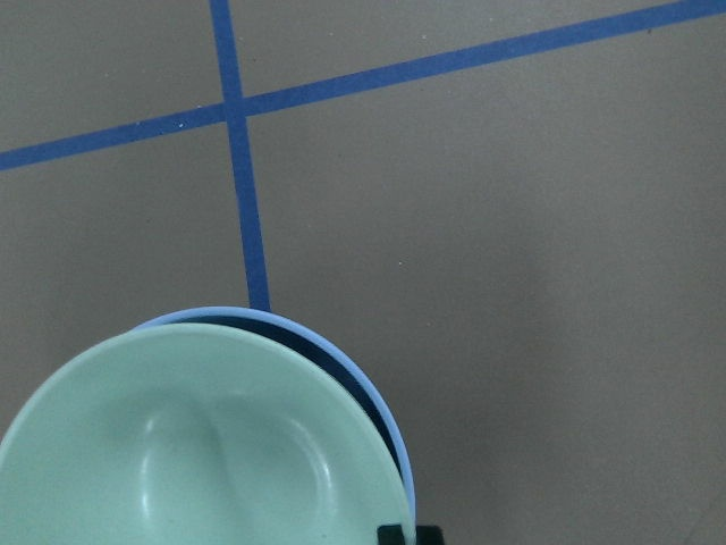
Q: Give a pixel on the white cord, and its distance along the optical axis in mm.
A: Not found
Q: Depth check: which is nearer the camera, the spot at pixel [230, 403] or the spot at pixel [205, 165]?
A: spot at pixel [230, 403]
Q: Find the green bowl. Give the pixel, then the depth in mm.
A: [193, 454], 203 mm
